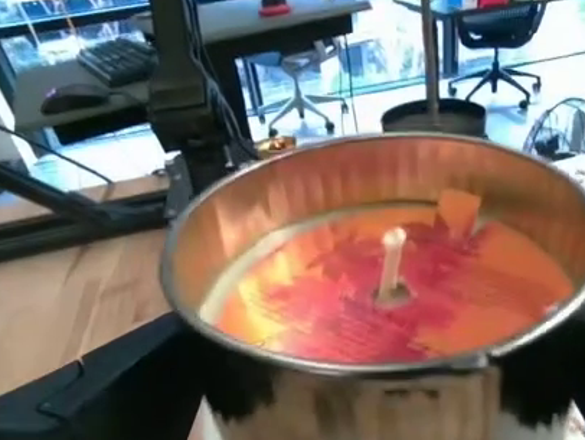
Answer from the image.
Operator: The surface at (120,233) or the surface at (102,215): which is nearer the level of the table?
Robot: It's the surface at (120,233).
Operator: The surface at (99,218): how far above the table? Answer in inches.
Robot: Its height is 1.0 inches.
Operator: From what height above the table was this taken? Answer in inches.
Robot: The camera is at 11.3 inches.
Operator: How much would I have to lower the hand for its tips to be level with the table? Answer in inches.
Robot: The tips are 8.3 inches up.
